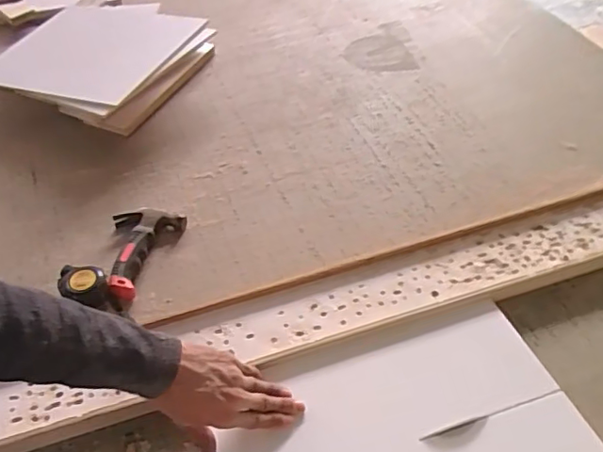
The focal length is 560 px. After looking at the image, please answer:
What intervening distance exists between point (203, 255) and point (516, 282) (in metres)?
0.424

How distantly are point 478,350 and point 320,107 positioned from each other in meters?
0.532

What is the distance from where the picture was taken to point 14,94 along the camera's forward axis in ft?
3.299

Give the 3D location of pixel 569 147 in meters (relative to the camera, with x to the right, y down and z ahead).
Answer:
(0.426, -0.123, 0.968)

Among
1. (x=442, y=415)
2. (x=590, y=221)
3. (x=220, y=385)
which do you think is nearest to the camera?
(x=220, y=385)

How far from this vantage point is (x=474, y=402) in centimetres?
63.5

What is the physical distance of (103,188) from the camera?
88.4 cm

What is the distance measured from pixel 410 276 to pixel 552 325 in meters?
0.182

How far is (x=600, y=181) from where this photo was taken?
0.889 metres

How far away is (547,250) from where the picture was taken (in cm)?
79.5

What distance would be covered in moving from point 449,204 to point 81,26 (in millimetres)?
831

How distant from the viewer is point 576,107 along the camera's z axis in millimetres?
1080

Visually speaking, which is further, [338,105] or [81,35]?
[81,35]

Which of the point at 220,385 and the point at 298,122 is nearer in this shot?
the point at 220,385

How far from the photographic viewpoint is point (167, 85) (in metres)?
1.043

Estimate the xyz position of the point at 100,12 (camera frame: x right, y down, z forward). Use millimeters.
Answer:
(-426, -446, 1186)

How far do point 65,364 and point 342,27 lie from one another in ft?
3.147

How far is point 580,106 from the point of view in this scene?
1081 mm

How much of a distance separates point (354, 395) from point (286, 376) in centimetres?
8.0

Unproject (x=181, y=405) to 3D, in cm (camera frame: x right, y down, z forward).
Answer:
(-12.2, 18.1, 54.6)

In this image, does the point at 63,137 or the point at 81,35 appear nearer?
the point at 63,137

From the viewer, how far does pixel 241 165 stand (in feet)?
3.056

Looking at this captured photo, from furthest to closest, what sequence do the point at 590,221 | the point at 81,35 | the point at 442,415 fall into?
the point at 81,35, the point at 590,221, the point at 442,415
